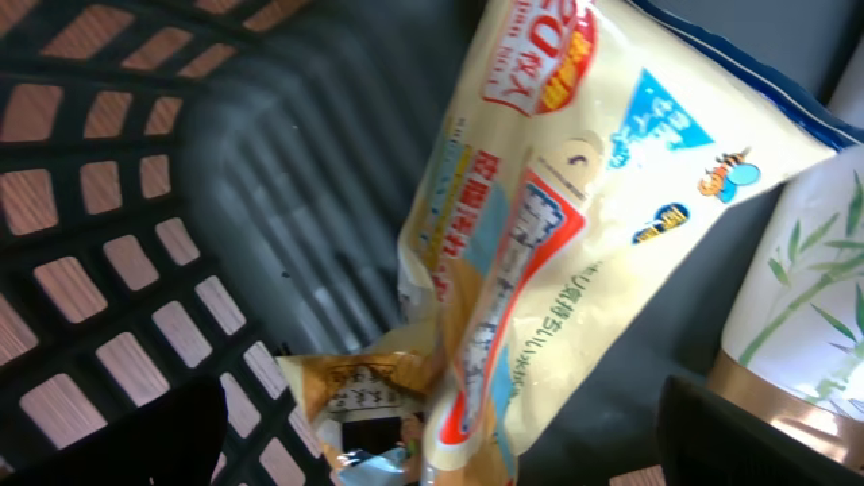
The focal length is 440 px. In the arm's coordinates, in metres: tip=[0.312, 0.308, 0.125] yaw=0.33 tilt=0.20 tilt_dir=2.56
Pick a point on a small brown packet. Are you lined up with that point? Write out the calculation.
Small brown packet: at (359, 392)
Spot straight below the gripper: (460, 252)
Gap right in the picture ≈ -0.027 m
Gap up in the picture ≈ -0.026 m
Picture right, in the arm's axes = (cos(yaw), sin(yaw)) = (cos(0.33), sin(0.33)) = (0.946, 0.324)
Picture up, in the arm's axes = (-sin(yaw), cos(yaw)) = (-0.324, 0.946)
Move = gap right × picture right + gap up × picture up = -0.027 × (0.946, 0.324) + (-0.026) × (-0.324, 0.946) = (-0.017, -0.033) m
Goal = tip + move = (0.312, 0.308) + (-0.017, -0.033) = (0.295, 0.275) m
Distance to move = √((-0.017)² + (-0.033)²) = 0.037 m
Lined up (within 0.02 m)? 0.037 ≥ 0.02, so no
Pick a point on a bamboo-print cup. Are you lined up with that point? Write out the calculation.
Bamboo-print cup: at (810, 297)
Spot straight below the gripper: (460, 252)
Gap right in the picture ≈ 0.116 m
Gap up in the picture ≈ 0.003 m
Picture right, in the arm's axes = (cos(yaw), sin(yaw)) = (cos(0.33), sin(0.33)) = (0.946, 0.324)
Picture up, in the arm's axes = (-sin(yaw), cos(yaw)) = (-0.324, 0.946)
Move = gap right × picture right + gap up × picture up = 0.116 × (0.946, 0.324) + 0.003 × (-0.324, 0.946) = (0.109, 0.040) m
Goal = tip + move = (0.312, 0.308) + (0.109, 0.040) = (0.421, 0.348) m
Distance to move = √(0.109² + 0.040²) = 0.116 m
Lined up (within 0.02 m)? 0.116 ≥ 0.02, so no
